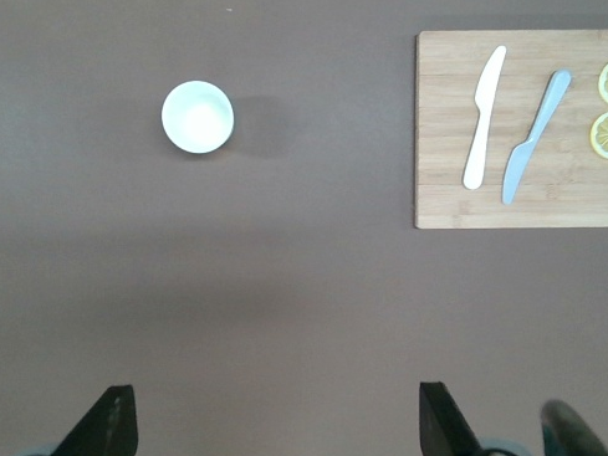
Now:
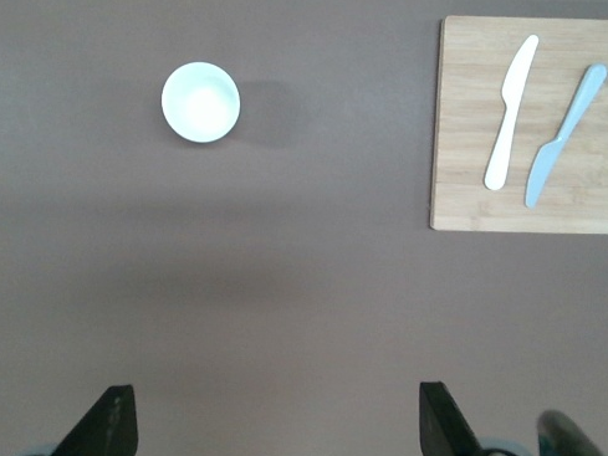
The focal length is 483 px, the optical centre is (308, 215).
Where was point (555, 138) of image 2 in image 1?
[526, 139]
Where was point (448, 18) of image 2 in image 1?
[422, 33]
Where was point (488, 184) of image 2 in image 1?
[466, 184]
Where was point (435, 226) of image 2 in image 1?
[420, 225]
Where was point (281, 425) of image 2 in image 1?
[282, 420]
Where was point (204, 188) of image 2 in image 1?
[203, 197]
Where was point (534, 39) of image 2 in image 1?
[502, 49]
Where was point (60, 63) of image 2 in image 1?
[68, 87]
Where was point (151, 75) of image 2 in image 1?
[151, 94]
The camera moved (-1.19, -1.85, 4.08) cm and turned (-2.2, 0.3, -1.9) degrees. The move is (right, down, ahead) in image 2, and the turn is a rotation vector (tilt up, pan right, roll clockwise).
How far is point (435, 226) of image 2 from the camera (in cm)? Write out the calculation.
Same point in image 1: (420, 225)
Lens distortion: small
With the camera's turn undone = (420, 225) rotated by (2.2, -0.3, 1.9) degrees = (417, 210)
Shift in x = 417 - 435 = -18 px
Pixels from centre = 417 - 308 = 109 px
Depth = (focal length * move right - pixels from centre * move ahead) / shift = (483 * (-1.19) - 109 * 4.08) / (-18) = (-574.77 - 444.72) / (-18) = -1019.49 / (-18) = 56.6 cm
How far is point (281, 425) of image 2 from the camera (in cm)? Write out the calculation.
Same point in image 1: (282, 420)
Lens distortion: small
With the camera's turn undone = (282, 420) rotated by (2.2, -0.3, 1.9) degrees = (274, 398)
Shift in y = 398 - 425 = -27 px
Pixels from centre = 398 - 215 = 183 px
Depth = (focal length * move down - pixels from centre * move ahead) / shift = (483 * (-1.85) - 183 * 4.08) / (-27) = (-893.55 - 746.64) / (-27) = -1640.19 / (-27) = 60.7 cm
